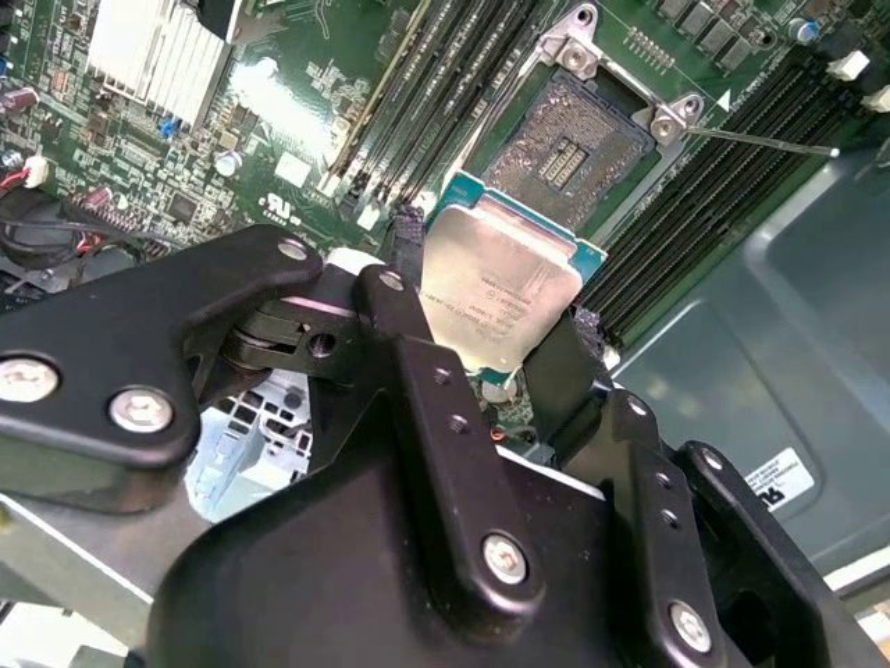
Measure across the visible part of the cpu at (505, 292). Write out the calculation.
Physical size ~ 4.2 cm
Edges: (423, 244), (556, 322)
Apparent size = sqrt((556 - 423)**2 + (322 - 244)**2) = 154 px
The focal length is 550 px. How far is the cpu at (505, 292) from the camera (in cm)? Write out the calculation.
Distance from the camera = focal length * physical size / apparent size = 550 * 4.2 / 154 = 15.0 cm
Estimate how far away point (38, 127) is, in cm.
23.7
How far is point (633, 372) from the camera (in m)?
0.276
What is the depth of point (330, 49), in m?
0.214
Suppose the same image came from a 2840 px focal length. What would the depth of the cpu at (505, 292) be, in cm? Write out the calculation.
Distance from the camera = focal length * physical size / apparent size = 2840 * 4.2 / 154 = 77.5 cm
